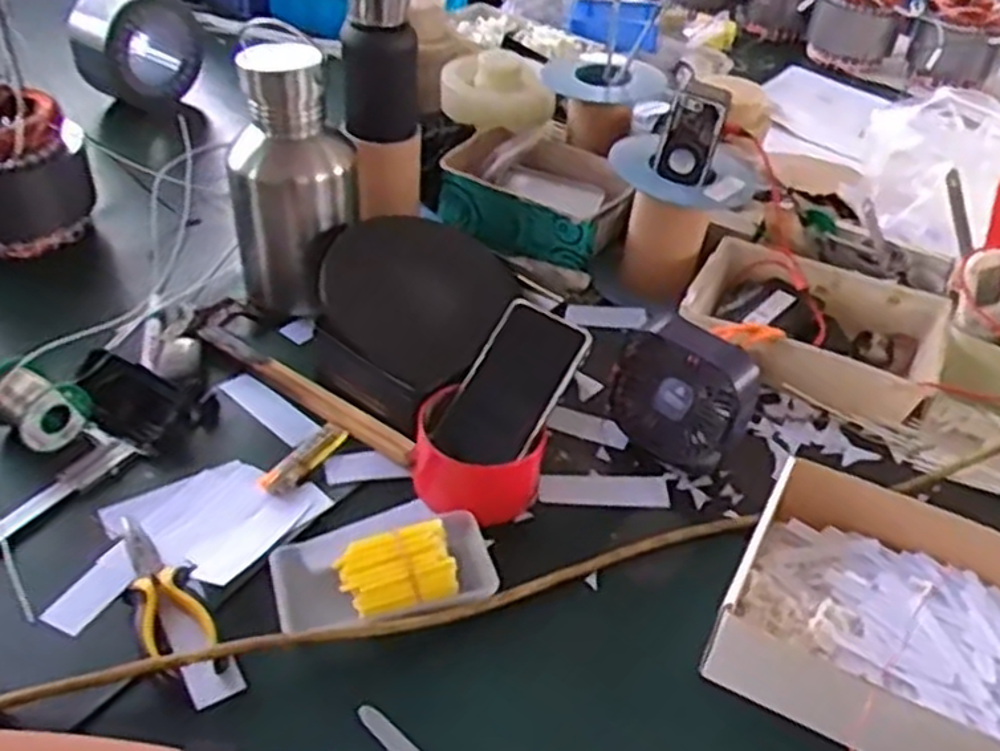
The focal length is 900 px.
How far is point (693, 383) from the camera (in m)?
0.76
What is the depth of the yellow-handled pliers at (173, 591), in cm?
63.8
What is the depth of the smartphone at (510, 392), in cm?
73.3
